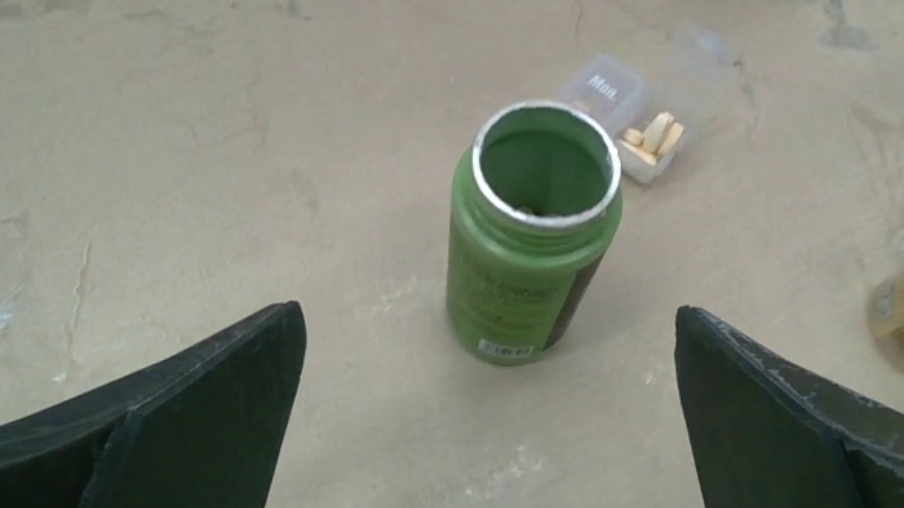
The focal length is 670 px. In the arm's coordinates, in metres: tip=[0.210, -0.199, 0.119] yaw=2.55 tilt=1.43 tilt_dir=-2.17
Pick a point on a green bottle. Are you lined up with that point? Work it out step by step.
Green bottle: pixel (536, 180)
Going straight down, the gripper lands at: (469, 445)
Gap right in the picture ~ 0.016 m
Gap up in the picture ~ 0.065 m
Picture right, in the arm's axes = (cos(yaw), sin(yaw)) = (cos(2.55), sin(2.55)) = (-0.830, 0.558)
Picture up, in the arm's axes = (-sin(yaw), cos(yaw)) = (-0.558, -0.830)
Move = gap right * picture right + gap up * picture up = 0.016 * (-0.830, 0.558) + 0.065 * (-0.558, -0.830) = (-0.050, -0.045) m
Goal = tip + move = (0.210, -0.199) + (-0.050, -0.045) = (0.160, -0.244) m
Length of the move = sqrt((-0.050)**2 + (-0.045)**2) = 0.067 m
Lined up (within 0.02 m)? 0.067 >= 0.02, so no
